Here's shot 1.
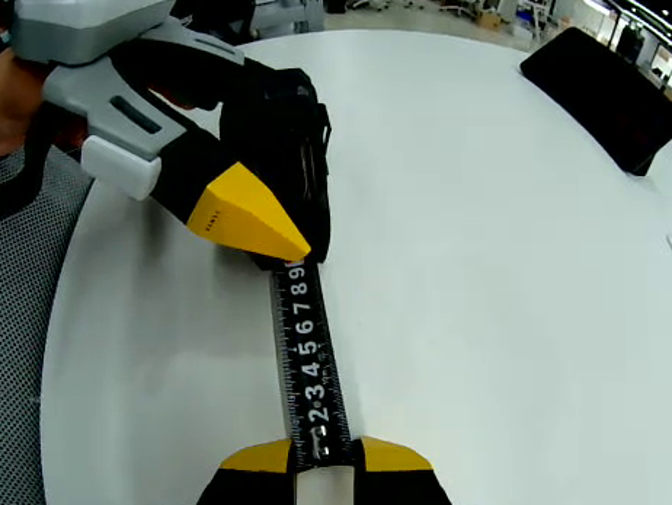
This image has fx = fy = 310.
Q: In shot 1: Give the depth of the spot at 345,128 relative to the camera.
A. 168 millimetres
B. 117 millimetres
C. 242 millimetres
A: C
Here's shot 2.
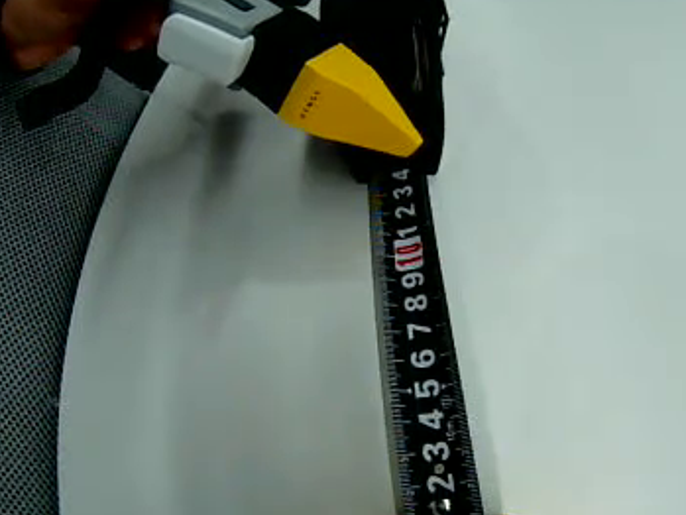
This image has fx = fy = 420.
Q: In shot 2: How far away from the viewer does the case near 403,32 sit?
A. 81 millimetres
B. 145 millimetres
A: B
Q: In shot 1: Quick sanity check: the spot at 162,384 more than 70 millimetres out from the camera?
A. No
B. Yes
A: B
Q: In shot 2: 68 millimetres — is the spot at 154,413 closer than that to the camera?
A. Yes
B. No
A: B
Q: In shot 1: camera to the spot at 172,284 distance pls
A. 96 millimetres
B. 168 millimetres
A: B
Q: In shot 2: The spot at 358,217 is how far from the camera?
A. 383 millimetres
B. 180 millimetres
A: B
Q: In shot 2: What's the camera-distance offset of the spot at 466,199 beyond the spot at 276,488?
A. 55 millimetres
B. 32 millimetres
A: B
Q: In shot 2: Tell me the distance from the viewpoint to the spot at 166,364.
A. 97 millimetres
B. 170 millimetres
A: B
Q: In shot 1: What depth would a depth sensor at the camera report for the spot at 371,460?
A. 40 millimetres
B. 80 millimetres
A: B
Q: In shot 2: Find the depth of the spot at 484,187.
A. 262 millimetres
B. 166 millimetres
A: B
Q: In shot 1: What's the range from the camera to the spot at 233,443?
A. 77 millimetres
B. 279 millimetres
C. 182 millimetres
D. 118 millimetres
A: D
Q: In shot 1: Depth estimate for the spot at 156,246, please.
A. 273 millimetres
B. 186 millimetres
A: B
